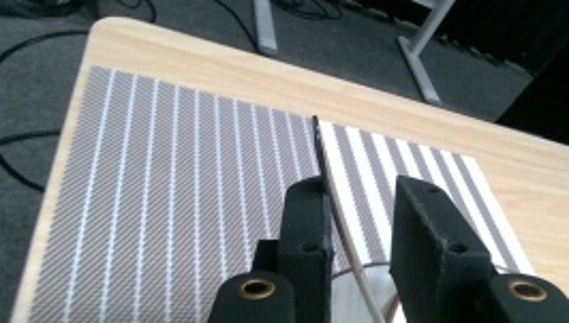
Query: Depth-wise, which is further back, the spot at pixel (486, 95) or the spot at pixel (236, 116)?
[A] the spot at pixel (236, 116) [B] the spot at pixel (486, 95)
Result: B
Query: What distance is the spot at pixel (304, 11) from the camera at?
[A] 2.11 meters [B] 1.03 meters
Result: A
Query: Estimate, in the real 3D scene, the distance from the spot at pixel (304, 11) to the spot at pixel (262, 45).
[A] 0.36 meters [B] 0.51 meters [C] 0.26 meters
Result: B
Query: Relative to the spot at pixel (146, 180), how far back does the spot at pixel (531, 219) sit?
[A] 0.12 meters [B] 0.20 meters [C] 0.62 meters [D] 0.36 meters
Result: A
Query: How far away from the viewer does the spot at pixel (529, 33) sit?
[A] 2.52 meters [B] 5.13 meters
Result: A
Query: camera to the spot at pixel (262, 45) distance pls
[A] 1.70 meters [B] 0.96 meters
Result: A
Query: Could you tell me how far apart the spot at pixel (531, 219) and the spot at pixel (146, 180) really are?
[A] 0.53 meters [B] 0.30 meters
Result: B
